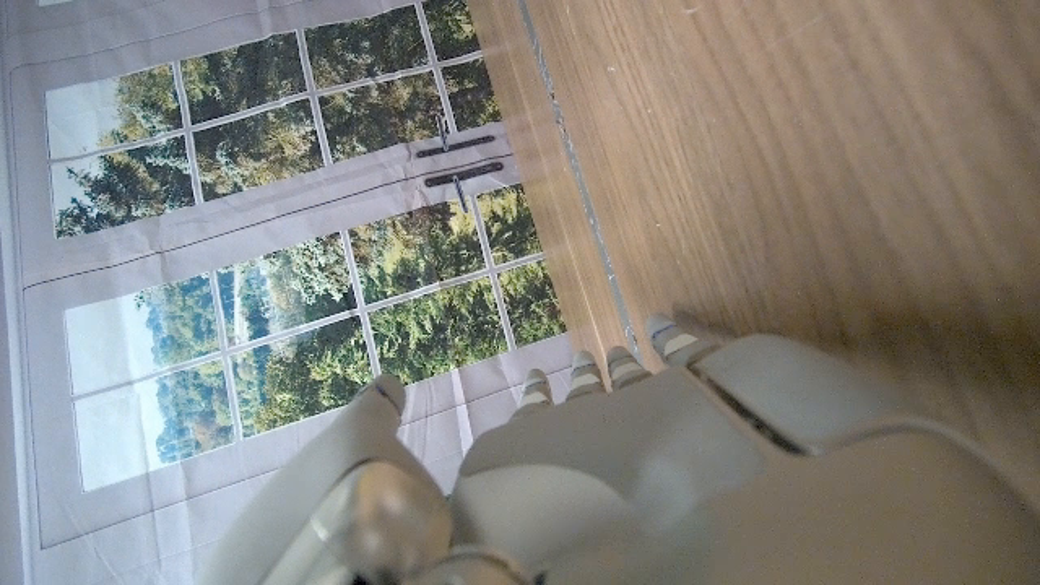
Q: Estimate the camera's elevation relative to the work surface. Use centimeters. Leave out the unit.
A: 9.8
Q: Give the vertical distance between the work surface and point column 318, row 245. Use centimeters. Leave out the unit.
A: 31.9
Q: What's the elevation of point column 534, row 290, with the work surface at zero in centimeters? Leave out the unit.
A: 2.9
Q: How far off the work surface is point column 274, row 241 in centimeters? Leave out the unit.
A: 38.1
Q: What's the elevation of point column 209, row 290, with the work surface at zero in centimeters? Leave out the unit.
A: 48.4
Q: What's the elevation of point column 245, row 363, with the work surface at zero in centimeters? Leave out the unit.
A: 45.3
